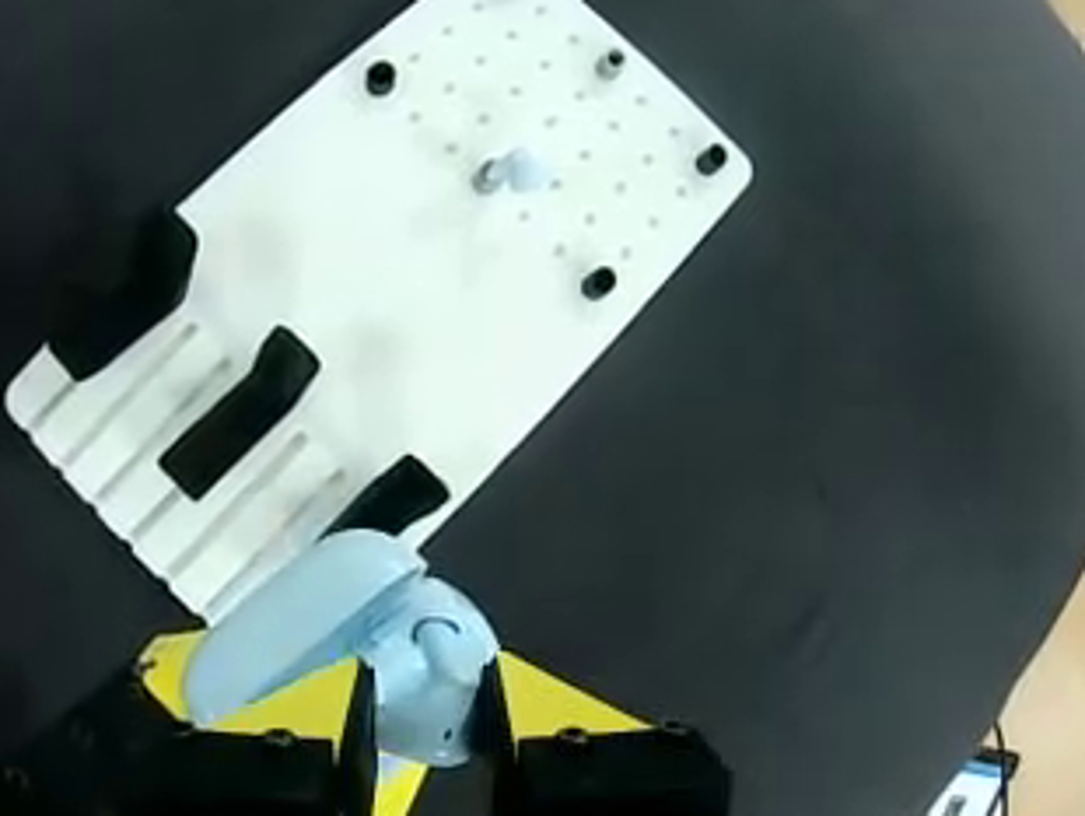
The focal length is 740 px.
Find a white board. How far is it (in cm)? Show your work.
Position in the image: (446, 316)
Edges: (239, 153), (524, 438)
Span in pixels = √((524 - 239)² + (438 - 153)²) = 403 px
Actual span ≈ 15.8 cm
Depth = focal length · actual span / span in pixels = 740 · 15.8 / 403 = 29.0 cm
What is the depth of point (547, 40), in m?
0.295
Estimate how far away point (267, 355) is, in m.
0.243
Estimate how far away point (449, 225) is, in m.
0.284
